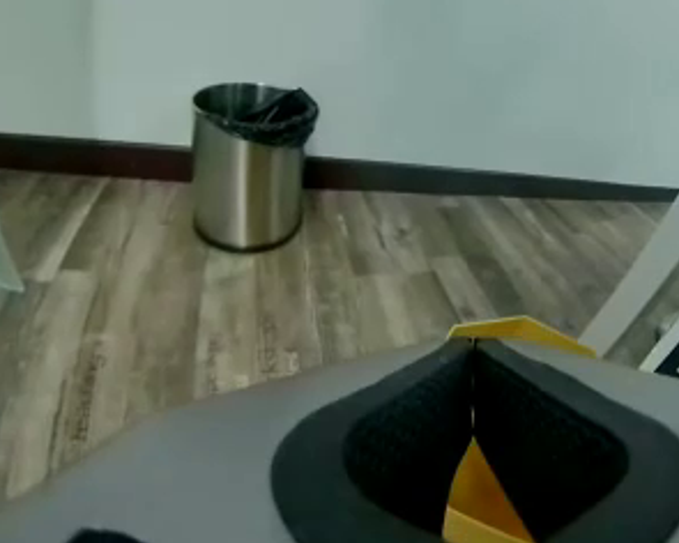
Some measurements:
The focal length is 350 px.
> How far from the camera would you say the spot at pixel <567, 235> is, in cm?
99.6 cm.
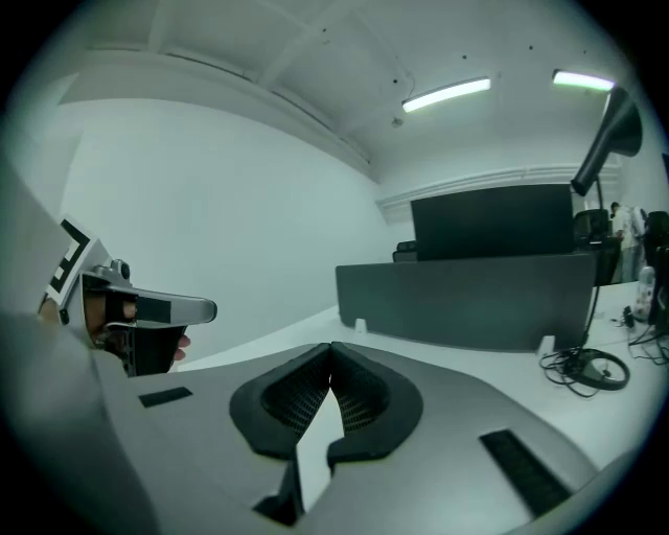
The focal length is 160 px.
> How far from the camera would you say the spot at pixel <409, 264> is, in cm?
42.0 cm.
